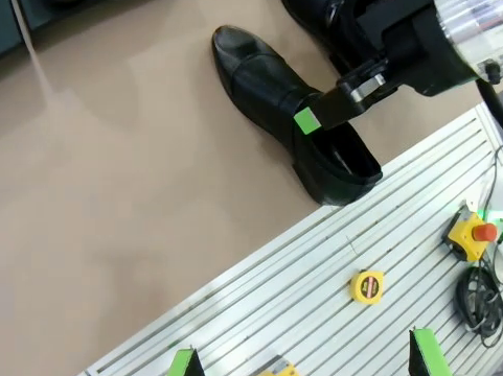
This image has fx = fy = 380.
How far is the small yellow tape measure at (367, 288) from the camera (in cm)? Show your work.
Physical size ≈ 5.7 cm
Edges: (367, 272), (367, 304)
Apparent size = 304 - 272 = 32 px
Depth = focal length × physical size / apparent size = 380 × 5.7 / 32 = 67.7 cm
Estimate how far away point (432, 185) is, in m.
0.753
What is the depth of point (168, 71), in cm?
41.4
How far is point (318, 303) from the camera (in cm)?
64.3
